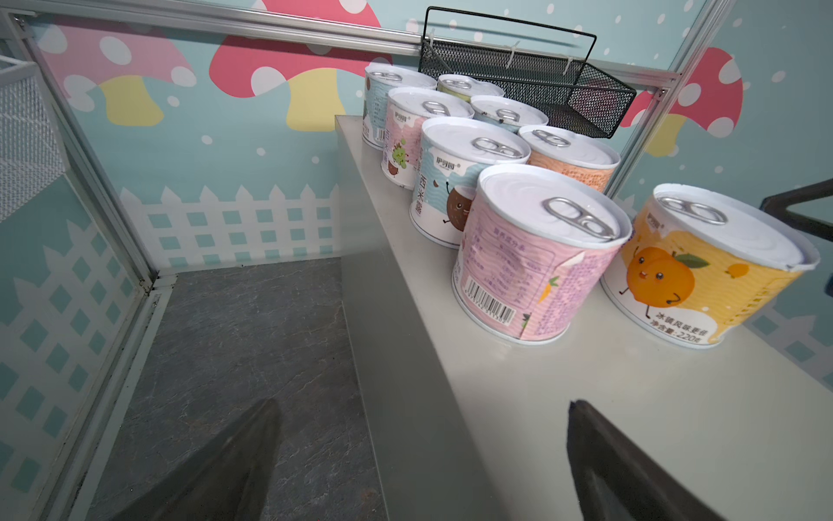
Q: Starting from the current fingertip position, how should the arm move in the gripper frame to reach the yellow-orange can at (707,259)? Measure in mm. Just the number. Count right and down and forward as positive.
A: [+143, -20, +64]
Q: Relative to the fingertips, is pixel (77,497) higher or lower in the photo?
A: lower
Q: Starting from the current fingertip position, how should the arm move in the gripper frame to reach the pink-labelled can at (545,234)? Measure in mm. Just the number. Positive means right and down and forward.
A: [+51, -41, +45]
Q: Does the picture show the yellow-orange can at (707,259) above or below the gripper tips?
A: above
